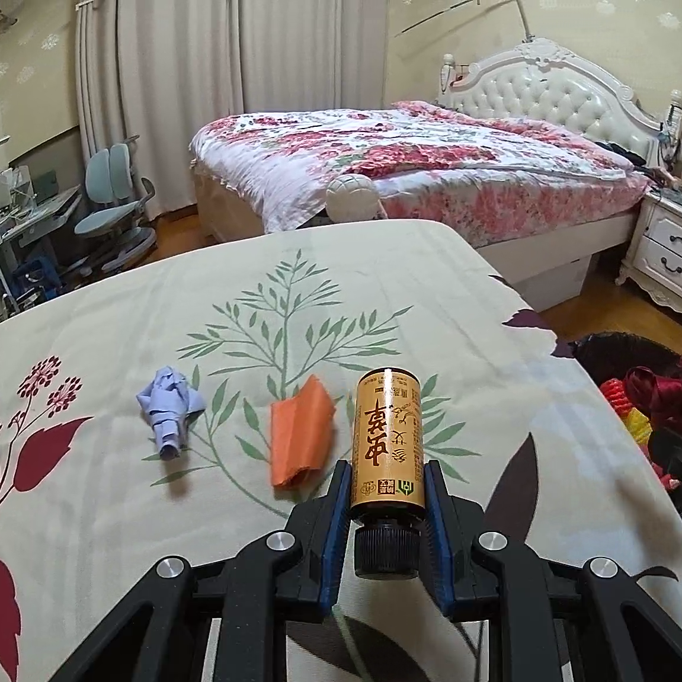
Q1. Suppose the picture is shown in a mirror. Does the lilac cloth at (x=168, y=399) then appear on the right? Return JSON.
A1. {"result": "yes"}

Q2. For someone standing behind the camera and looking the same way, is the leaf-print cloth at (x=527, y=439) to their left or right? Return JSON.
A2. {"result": "right"}

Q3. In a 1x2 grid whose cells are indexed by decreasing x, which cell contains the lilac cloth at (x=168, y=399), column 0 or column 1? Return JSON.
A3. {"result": "column 1"}

